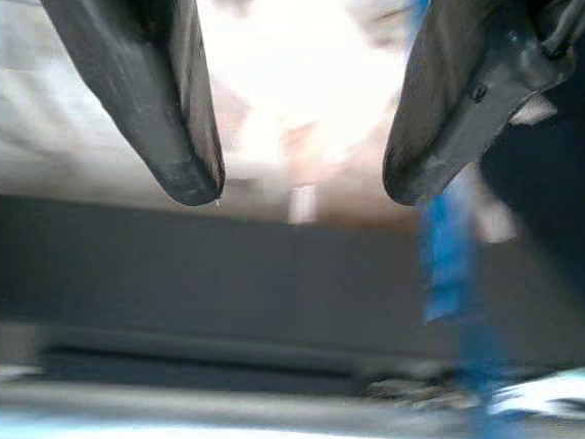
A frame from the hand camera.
sensor-to-spot at pixel (132, 303) distance (inches) = 34.9
depth reading for the spot at pixel (549, 367) (inches) = 33.2
depth reading for the spot at pixel (542, 380) (inches) = 33.4
range the spot at pixel (321, 352) to the spot at pixel (39, 37) (inches) = 36.3
the spot at pixel (321, 352) distance to camera (inches) = 33.2
dist the spot at pixel (549, 367) to the spot at pixel (542, 380) (inches) = 1.3
the spot at pixel (39, 37) range from camera (inches) = 35.5
the spot at pixel (42, 37) observed depth (inches) = 35.5
